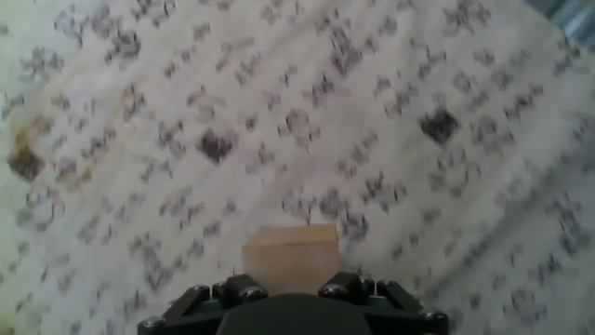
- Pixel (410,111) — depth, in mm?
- 427 millimetres.
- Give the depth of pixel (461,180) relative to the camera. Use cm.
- 42.9 centimetres.
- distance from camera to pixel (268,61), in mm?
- 431 millimetres.
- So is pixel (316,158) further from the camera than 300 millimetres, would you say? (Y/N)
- Y.
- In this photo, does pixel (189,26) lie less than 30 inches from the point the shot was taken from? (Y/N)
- Y.
